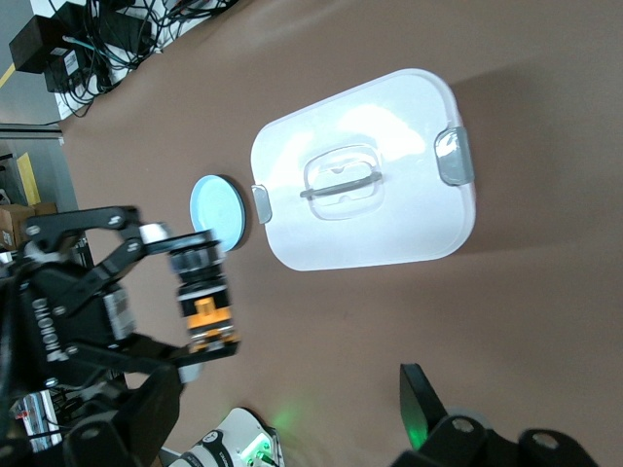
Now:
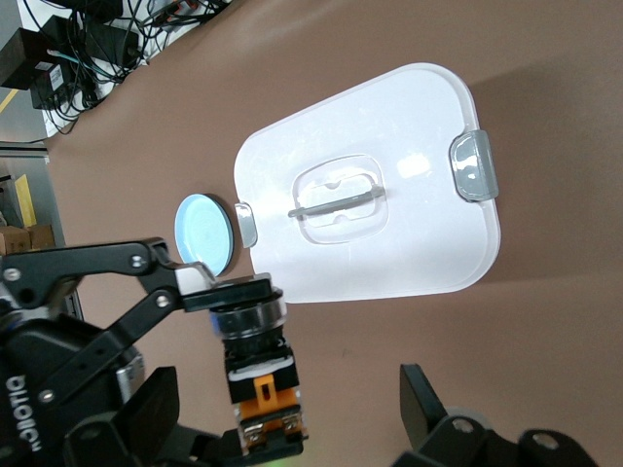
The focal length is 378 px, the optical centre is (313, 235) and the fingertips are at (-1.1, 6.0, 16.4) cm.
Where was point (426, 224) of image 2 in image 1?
[415, 203]
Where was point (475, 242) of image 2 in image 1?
[454, 219]
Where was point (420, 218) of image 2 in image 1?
[410, 198]
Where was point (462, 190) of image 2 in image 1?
[445, 176]
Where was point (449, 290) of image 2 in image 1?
[432, 258]
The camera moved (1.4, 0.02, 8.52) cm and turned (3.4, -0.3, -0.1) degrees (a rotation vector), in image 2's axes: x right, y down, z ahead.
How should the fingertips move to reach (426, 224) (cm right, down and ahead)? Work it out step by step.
Match in image 1: (415, 203)
Lens distortion: small
Without the rotation = (415, 203) rotated by (-3.4, 0.3, 0.1) degrees = (417, 226)
Parallax in x = 417 - 426 = -9 px, too small to triangulate
Depth by eye ≈ 38.8 cm
Right of the camera = (x - centre x) × depth / focal length = (426 - 313) × 38.8 / 378 = 11.6 cm
Down from the camera = (y - centre y) × depth / focal length = (224 - 235) × 38.8 / 378 = -1.1 cm
Offset = (right, down, depth) - fingertips = (11.6, -1.1, 38.8) - (-1.1, 6.0, 16.4) = (12.7, -7.1, 22.4) cm
Is that point where the fingertips would close? no
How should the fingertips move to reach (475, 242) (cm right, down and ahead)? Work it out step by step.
Match in image 1: (454, 219)
Lens distortion: small
Without the rotation = (454, 219) rotated by (-3.4, 0.3, 0.1) degrees = (456, 242)
Parallax in x = 456 - 475 = -19 px
Pixels from centre = 456 - 313 = 143 px
Depth = (focal length × move right - pixels from centre × move ahead) / parallax = (378 × 1.4 - 143 × 8.52) / (-19) = (529.2 - 1218.36) / (-19) = -689.16 / (-19) = 36.3 cm
Right of the camera = (x - centre x) × depth / focal length = (475 - 313) × 36.3 / 378 = 15.6 cm
Down from the camera = (y - centre y) × depth / focal length = (242 - 235) × 36.3 / 378 = 0.7 cm
Offset = (right, down, depth) - fingertips = (15.6, 0.7, 36.3) - (-1.1, 6.0, 16.4) = (16.7, -5.3, 19.9) cm
Is that point where the fingertips would close? no
